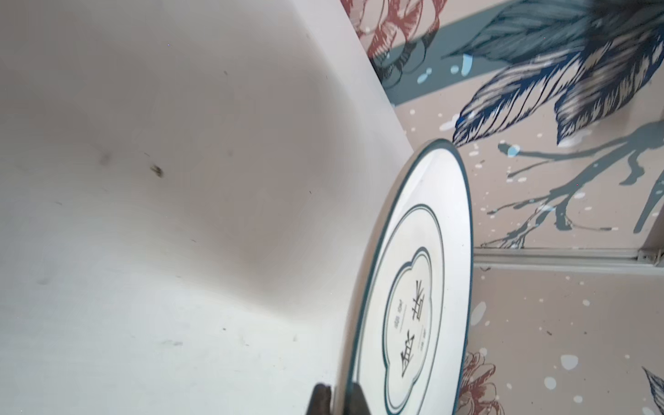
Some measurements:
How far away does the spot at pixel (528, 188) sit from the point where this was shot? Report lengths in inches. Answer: 23.5 inches
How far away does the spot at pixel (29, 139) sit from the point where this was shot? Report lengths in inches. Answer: 4.8 inches
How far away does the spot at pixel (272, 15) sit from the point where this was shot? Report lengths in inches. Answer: 9.7 inches
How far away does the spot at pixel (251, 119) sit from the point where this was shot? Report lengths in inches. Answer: 8.7 inches
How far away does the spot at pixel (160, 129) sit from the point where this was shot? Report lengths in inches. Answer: 6.5 inches
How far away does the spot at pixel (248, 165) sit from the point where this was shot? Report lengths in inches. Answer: 8.5 inches
